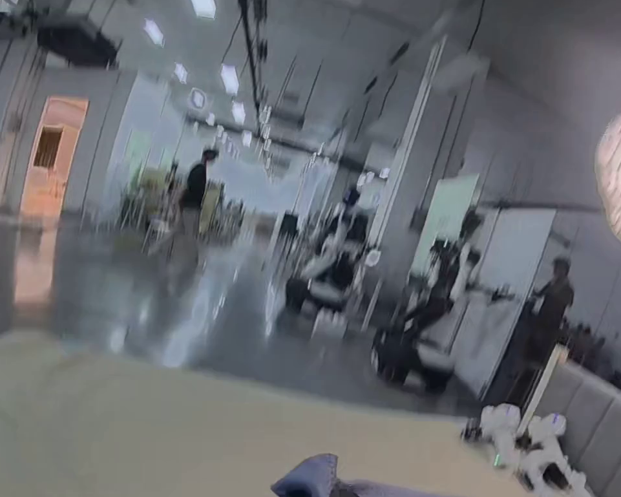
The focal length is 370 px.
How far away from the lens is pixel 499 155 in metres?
7.422

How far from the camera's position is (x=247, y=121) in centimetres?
751.0

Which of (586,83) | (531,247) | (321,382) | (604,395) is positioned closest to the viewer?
(604,395)

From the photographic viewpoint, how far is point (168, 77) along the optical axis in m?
6.884

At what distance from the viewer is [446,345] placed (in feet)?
12.509

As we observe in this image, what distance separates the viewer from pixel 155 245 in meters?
5.709

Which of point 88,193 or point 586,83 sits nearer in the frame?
point 586,83

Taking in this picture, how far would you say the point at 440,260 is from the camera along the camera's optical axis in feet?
9.690

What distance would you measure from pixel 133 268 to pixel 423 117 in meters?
5.246

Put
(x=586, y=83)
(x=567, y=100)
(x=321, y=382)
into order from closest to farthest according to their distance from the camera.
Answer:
1. (x=321, y=382)
2. (x=586, y=83)
3. (x=567, y=100)

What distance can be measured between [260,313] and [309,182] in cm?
466.3

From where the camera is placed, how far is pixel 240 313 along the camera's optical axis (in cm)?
356.7

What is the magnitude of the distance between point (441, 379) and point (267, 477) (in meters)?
2.505

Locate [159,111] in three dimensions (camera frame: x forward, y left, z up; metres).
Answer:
(7.061, 3.091, 2.984)

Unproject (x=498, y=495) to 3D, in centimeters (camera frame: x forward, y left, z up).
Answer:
(74.8, -52.4, -64.9)

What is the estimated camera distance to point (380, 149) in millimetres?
7889

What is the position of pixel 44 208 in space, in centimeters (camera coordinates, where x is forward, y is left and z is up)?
(615.4, 523.2, 111.0)

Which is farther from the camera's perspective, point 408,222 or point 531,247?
point 408,222

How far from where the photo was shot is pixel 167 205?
23.017 ft

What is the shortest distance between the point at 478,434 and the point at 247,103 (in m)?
7.658

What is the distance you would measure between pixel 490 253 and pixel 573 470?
2.812 metres

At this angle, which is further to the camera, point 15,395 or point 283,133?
point 283,133

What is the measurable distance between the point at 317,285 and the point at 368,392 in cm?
187.6
